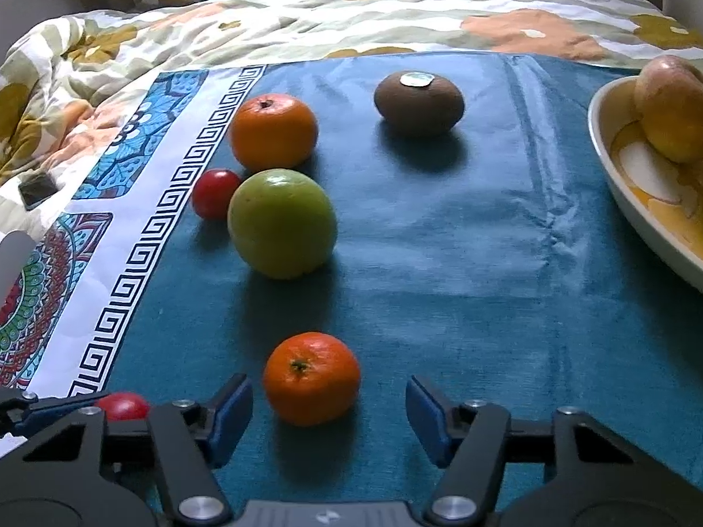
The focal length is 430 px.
1. Tell me the distance from the viewpoint to the white oval bowl near (666, 239).
1) 3.0 inches 2) 5.9 inches
2
2. Which one's nearer, the brown kiwi near (418, 96) or the small orange near (312, 377)?
1) the small orange 2) the brown kiwi
1
3. Which is the more distant of the small red tomato near (215, 191) and the dark phone near (38, 190)?
1) the dark phone 2) the small red tomato
1
